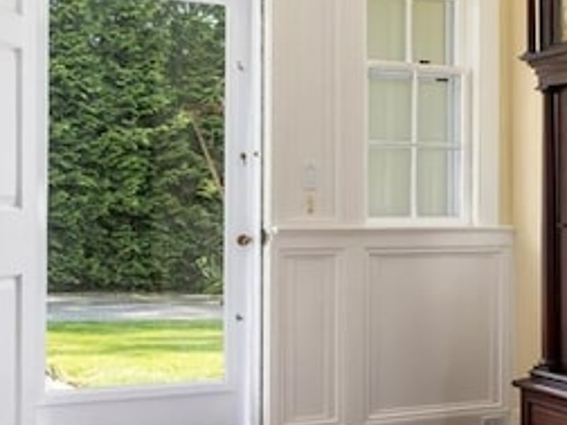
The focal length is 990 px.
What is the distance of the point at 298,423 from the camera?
4.39 meters

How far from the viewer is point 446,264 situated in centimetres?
473

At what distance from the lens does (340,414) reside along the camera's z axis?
449cm

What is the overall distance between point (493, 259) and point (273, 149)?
1285 millimetres

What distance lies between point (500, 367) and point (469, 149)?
1.07m

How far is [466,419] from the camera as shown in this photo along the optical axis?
15.7 feet

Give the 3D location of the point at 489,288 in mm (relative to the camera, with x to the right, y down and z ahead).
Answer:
(993, 367, 4835)

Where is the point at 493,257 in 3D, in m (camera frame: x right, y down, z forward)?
(1.02, 0.22, 4.84)

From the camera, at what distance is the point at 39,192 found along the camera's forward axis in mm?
3960

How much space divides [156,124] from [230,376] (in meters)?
1.16

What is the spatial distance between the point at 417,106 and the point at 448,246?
682 millimetres

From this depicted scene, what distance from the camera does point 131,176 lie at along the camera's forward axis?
423 centimetres

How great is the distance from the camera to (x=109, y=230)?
165 inches

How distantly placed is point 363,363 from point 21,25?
2105 millimetres

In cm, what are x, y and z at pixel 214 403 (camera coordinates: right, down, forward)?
(-30, 84, 439)

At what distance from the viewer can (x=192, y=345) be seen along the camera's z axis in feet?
14.3

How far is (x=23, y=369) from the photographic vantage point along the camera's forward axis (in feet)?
12.5

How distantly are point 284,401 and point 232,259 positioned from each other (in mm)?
655
